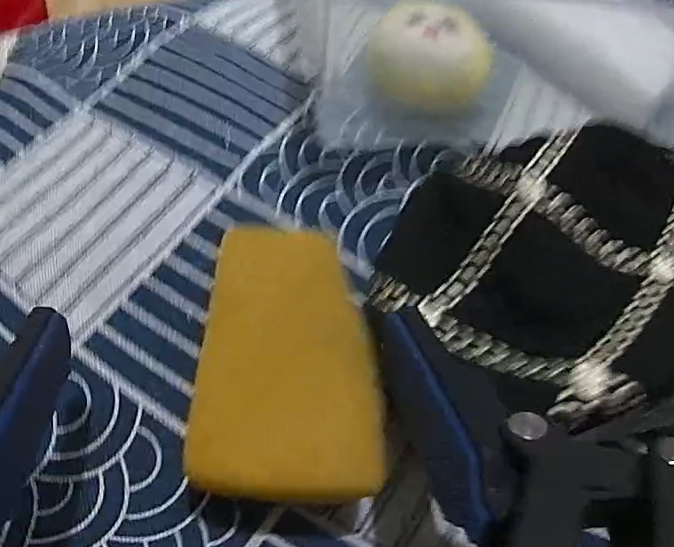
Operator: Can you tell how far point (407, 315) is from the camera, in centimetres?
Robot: I'd estimate 11.5 cm.
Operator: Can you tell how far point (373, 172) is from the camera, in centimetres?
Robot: I'd estimate 19.7 cm.
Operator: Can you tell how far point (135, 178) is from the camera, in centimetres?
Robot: I'd estimate 17.9 cm.
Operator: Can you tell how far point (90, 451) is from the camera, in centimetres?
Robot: I'd estimate 12.7 cm.
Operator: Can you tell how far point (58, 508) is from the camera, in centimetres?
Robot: I'd estimate 11.6 cm.
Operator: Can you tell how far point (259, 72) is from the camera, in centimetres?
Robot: I'd estimate 21.8 cm.
